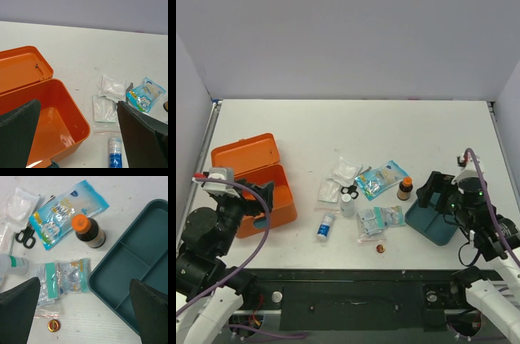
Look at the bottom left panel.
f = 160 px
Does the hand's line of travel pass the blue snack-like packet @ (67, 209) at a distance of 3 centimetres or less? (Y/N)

N.

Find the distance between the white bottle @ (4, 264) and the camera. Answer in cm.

32.6 centimetres.

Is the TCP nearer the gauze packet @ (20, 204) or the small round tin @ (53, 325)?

The small round tin.

